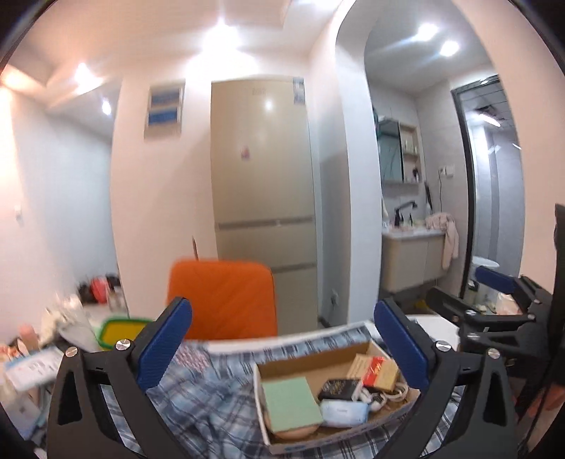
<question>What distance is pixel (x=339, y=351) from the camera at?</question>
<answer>Estimated at 0.37 m.</answer>
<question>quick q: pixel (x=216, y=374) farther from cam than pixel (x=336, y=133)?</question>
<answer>No.</answer>
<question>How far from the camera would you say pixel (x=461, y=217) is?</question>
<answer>Somewhere near 1.45 m.</answer>
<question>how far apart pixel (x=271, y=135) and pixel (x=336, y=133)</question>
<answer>I get 0.52 m.</answer>
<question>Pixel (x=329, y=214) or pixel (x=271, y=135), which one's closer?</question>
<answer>Pixel (x=271, y=135) is closest.</answer>
